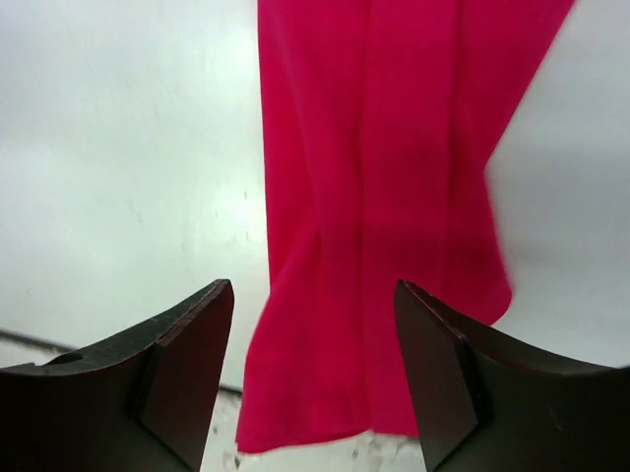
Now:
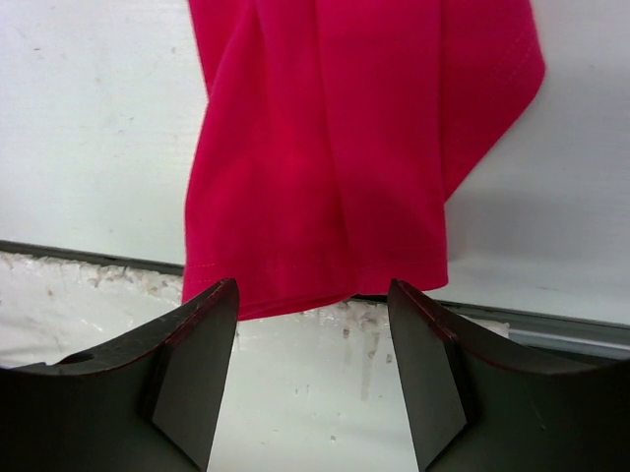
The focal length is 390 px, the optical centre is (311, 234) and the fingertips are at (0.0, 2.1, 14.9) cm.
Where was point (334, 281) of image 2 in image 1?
[352, 419]
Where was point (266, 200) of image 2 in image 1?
[307, 353]
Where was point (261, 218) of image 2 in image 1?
[302, 368]
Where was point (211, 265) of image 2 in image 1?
[261, 404]
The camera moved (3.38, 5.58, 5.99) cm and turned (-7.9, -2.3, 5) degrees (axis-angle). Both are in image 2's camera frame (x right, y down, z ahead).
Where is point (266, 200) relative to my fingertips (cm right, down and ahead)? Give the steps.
Match in image 1: (307, 353)
Lens distortion: small
With the camera's turn undone = (307, 353) rotated by (7.9, 2.3, -5) degrees = (330, 296)
Shift in y = 296 - 200 = 96 px
Pixels from centre = 296 - 234 = 62 px
Depth = (focal length · move down - pixels from centre · move ahead) / shift = (390 · 5.58 - 62 · 5.99) / 96 = (2176.2 - 371.38) / 96 = 1804.82 / 96 = 18.8 cm
Right of the camera = (x - centre x) · depth / focal length = (266 - 311) · 18.8 / 390 = -2.2 cm
Down from the camera = (y - centre y) · depth / focal length = (200 - 234) · 18.8 / 390 = -1.6 cm
From the fingertips = (right, down, depth) - fingertips = (-2.2, -1.6, 18.8) - (0.0, 2.1, 14.9) = (-2.2, -3.7, 3.9) cm
Is that point where the fingertips would close? no
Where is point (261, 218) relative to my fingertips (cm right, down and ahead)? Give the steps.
Match in image 1: (302, 368)
Lens distortion: small
With the camera's turn undone = (302, 368) rotated by (7.9, 2.3, -5) degrees = (327, 310)
Shift in y = 310 - 218 = 92 px
Pixels from centre = 310 - 234 = 76 px
Depth = (focal length · move down - pixels from centre · move ahead) / shift = (390 · 5.58 - 76 · 5.99) / 92 = (2176.2 - 455.24) / 92 = 1720.96 / 92 = 18.7 cm
Right of the camera = (x - centre x) · depth / focal length = (261 - 311) · 18.7 / 390 = -2.4 cm
Down from the camera = (y - centre y) · depth / focal length = (218 - 234) · 18.7 / 390 = -0.8 cm
From the fingertips = (right, down, depth) - fingertips = (-2.4, -0.8, 18.7) - (0.0, 2.1, 14.9) = (-2.4, -2.9, 3.8) cm
Is that point where the fingertips would close? no
